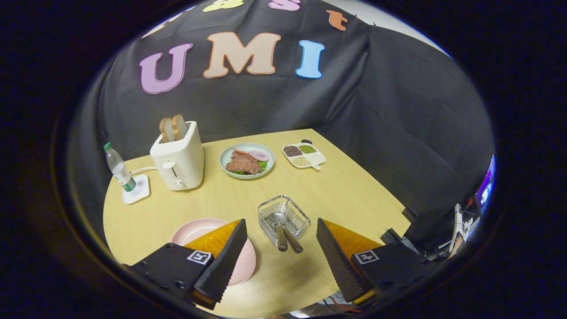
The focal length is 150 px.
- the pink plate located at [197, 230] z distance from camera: 27 cm
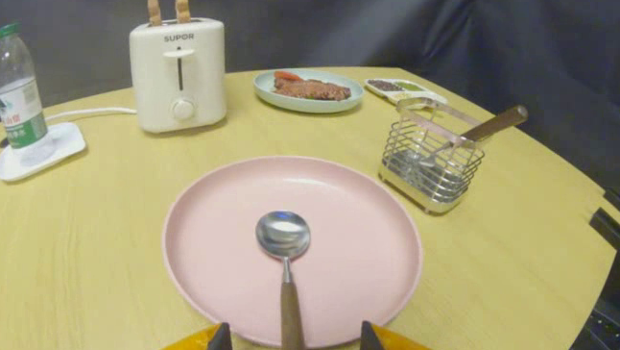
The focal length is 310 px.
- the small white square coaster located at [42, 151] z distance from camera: 31 cm
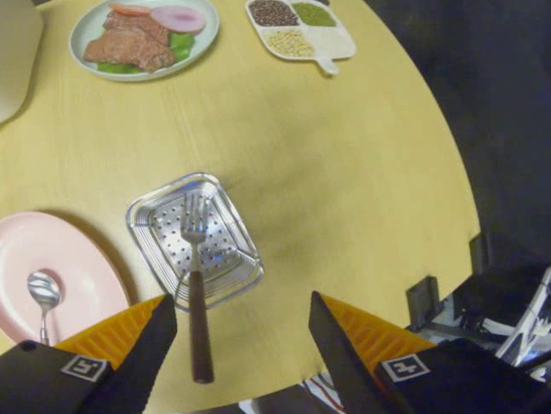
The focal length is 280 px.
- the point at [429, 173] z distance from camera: 39 cm
